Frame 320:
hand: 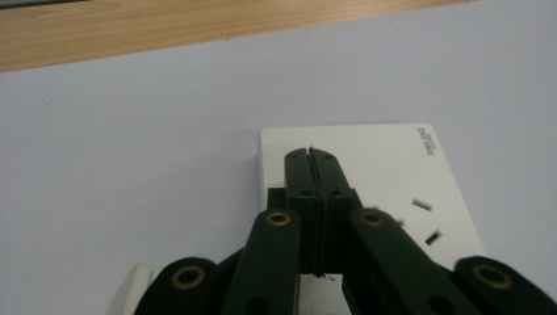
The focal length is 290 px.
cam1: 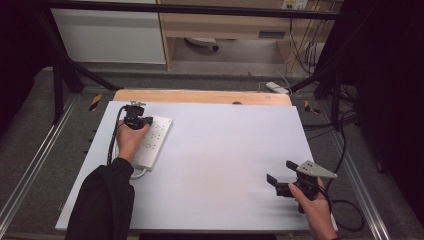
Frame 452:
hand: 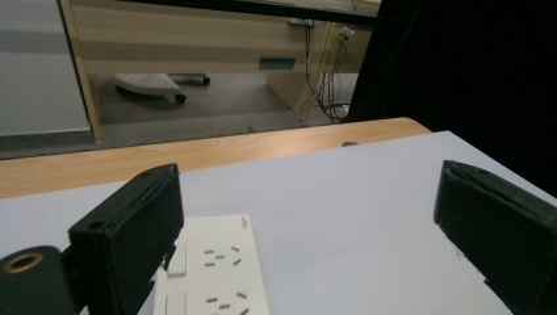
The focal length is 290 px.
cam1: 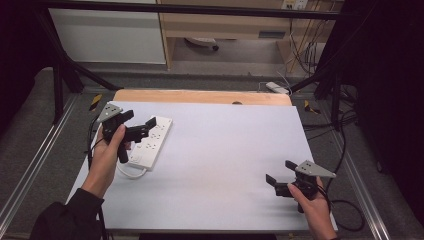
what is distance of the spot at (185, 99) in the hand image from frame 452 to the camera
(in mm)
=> 1783 mm
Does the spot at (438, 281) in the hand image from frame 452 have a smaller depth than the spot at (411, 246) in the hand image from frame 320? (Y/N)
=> N
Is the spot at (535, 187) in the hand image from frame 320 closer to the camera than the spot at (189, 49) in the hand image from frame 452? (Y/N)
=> Y
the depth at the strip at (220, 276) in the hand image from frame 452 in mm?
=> 238 mm
